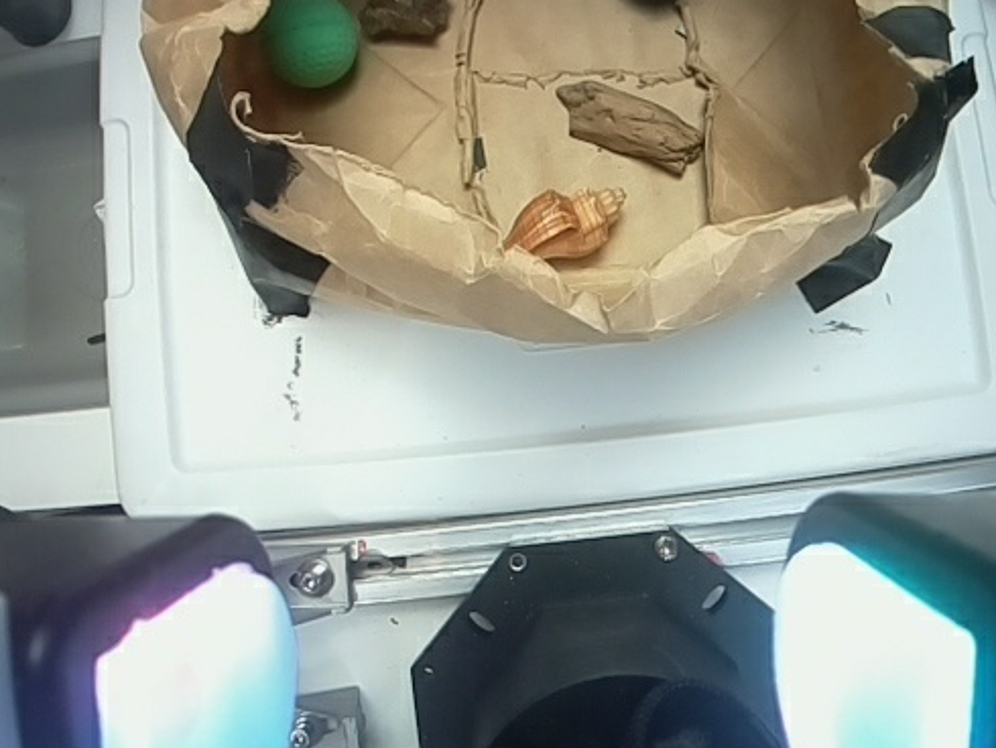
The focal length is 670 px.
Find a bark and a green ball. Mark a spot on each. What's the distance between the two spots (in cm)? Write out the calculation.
Bark: at (633, 122), depth ≈ 29.3 cm
Green ball: at (309, 41), depth ≈ 27.5 cm
Difference across the image ≈ 14.0 cm
Depth difference = 29.3 - 27.5 = 1.8 cm
Distance = √(difference across the image² + depth difference²) = √(14.0² + 1.8²) = 14.1 cm
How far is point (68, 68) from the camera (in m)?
0.31
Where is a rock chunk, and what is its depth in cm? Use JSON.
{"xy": [403, 3], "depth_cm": 28.0}
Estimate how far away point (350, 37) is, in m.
0.28
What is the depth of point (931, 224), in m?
0.29
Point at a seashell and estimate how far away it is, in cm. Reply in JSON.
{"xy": [568, 222], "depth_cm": 26.6}
